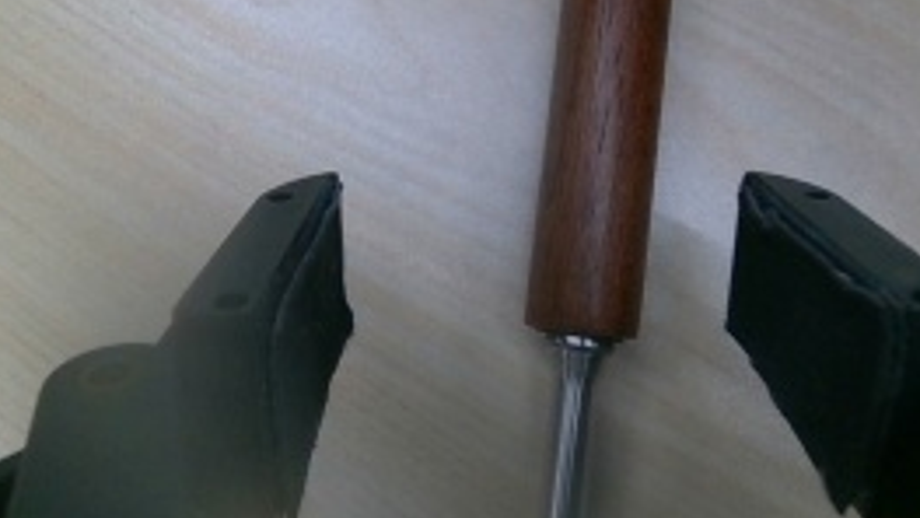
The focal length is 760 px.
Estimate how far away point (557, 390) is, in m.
0.113
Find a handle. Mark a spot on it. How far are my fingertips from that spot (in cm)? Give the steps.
Where the fingertips would meet: pixel (531, 225), depth ≈ 11.2 cm
Handle: pixel (606, 57), depth ≈ 11.4 cm
Ahead = object depth - fingertip depth = 11.4 - 11.2 = 0.2 cm
Right of the fingertips ≈ 1.2 cm
Down from the fingertips ≈ -2.5 cm
Straight-line distance = √(ahead² + right² + down²) = √(0.2² + 1.2² + (-2.5)²) = 2.8 cm
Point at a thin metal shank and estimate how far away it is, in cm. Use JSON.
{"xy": [564, 463], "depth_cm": 11.0}
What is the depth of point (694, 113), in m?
0.128
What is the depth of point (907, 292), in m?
0.067
